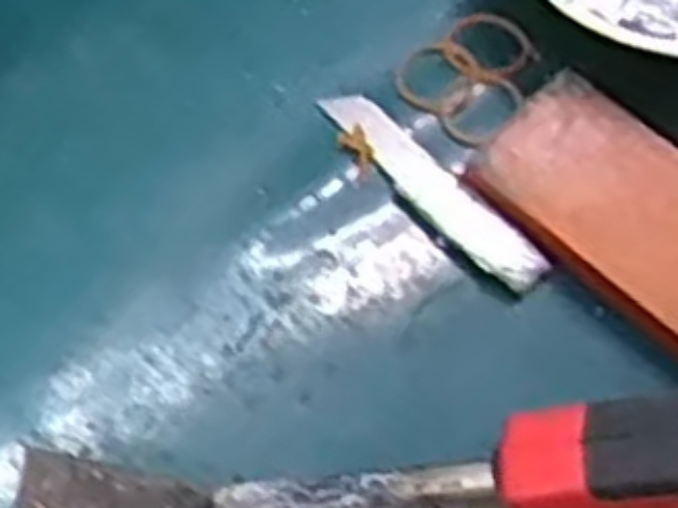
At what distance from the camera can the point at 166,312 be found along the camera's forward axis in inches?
18.58

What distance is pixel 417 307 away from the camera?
19.19 inches

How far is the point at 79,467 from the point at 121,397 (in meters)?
0.040

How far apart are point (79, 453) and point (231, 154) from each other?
0.138m

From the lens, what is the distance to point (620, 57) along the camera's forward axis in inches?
20.22

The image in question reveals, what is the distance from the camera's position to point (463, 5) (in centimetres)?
55.2

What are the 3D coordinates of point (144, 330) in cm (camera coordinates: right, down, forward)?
(-7.1, 2.8, 46.7)

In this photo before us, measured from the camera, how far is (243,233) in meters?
0.495

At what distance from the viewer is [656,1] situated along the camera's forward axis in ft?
1.811

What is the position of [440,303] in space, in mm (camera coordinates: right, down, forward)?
(36, 18, 490)

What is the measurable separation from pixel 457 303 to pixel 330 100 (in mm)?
97

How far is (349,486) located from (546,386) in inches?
5.58

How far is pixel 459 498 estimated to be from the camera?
0.351 meters

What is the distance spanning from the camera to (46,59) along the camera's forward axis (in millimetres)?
528

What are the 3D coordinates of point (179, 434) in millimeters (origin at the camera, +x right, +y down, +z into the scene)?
(-56, 63, 451)

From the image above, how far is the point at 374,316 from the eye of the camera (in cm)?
48.4

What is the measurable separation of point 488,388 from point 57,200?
17.4cm
